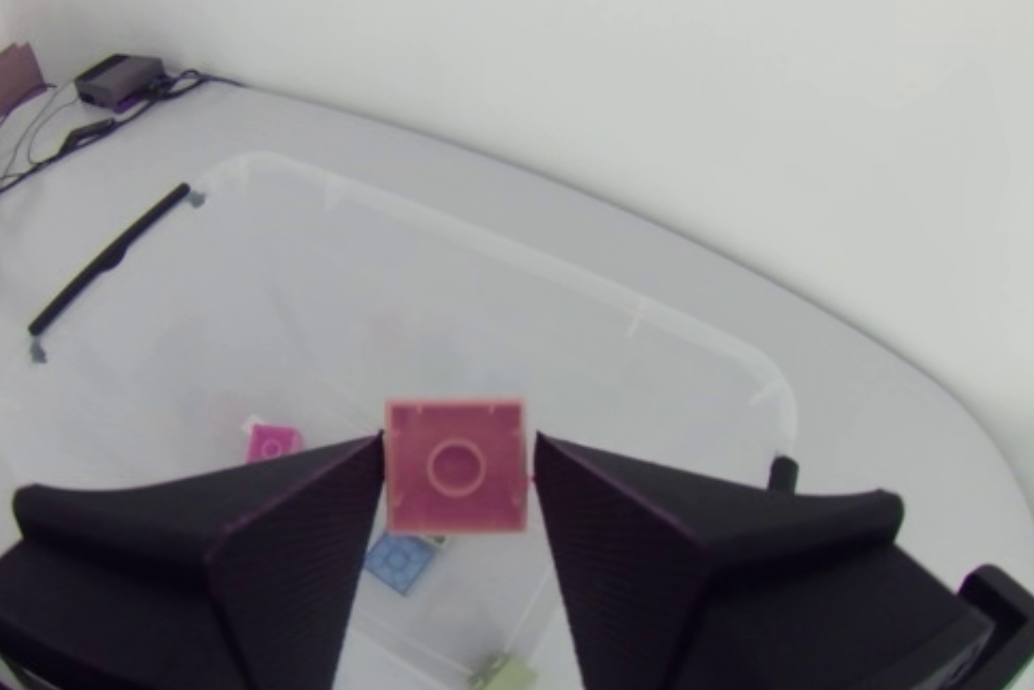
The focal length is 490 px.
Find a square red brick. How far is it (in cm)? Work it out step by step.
Position in the image: (453, 468)
Edge pixels: (387, 467), (526, 467)
Size in pixels = 526 - 387 = 139 px
Real size ~ 3.6 cm
Depth = focal length * real size / size in pixels = 490 * 3.6 / 139 = 12.7 cm
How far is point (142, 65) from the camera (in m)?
0.640
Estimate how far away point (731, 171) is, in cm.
39.0
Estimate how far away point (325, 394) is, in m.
0.337
